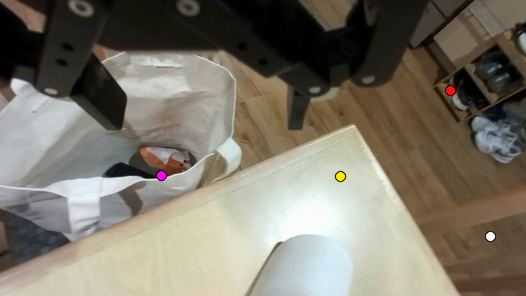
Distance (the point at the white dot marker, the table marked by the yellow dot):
1663 mm
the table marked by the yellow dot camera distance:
464 mm
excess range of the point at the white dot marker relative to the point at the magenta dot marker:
952 mm
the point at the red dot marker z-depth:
1775 mm
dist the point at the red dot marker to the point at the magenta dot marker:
1779 mm
